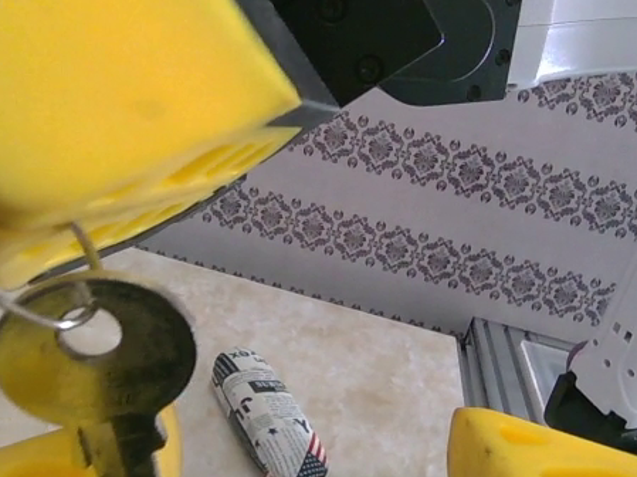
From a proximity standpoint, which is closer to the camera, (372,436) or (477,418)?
(477,418)

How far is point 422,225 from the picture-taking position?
0.75 metres

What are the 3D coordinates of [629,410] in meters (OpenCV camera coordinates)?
(0.228, 0.126, 0.411)

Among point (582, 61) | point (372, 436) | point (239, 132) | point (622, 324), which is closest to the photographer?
point (239, 132)

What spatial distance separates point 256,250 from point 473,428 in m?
0.72

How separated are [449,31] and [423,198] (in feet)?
1.82

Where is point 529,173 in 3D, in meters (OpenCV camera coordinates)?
(0.267, -0.082, 0.707)

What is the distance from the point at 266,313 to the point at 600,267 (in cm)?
44.7

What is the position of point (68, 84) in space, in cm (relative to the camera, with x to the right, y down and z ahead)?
(-2.3, -1.4, 5.2)

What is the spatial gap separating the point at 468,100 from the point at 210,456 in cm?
39.1

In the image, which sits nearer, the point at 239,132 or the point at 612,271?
the point at 239,132

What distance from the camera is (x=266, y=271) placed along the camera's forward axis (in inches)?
31.87

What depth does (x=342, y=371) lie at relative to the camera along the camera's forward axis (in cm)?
62.7

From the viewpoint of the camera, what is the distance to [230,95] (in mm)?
62

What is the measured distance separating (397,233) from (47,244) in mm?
714

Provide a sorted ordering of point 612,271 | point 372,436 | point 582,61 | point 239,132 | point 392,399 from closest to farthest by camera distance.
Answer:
point 239,132 → point 582,61 → point 372,436 → point 392,399 → point 612,271

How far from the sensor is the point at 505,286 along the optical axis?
0.77 m

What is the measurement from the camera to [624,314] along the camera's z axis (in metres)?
0.40

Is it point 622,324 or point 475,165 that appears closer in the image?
point 622,324

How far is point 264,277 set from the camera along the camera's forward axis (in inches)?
32.01

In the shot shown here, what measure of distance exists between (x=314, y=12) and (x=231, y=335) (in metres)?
0.55

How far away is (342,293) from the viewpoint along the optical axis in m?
0.81

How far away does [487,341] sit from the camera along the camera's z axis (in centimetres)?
75.1
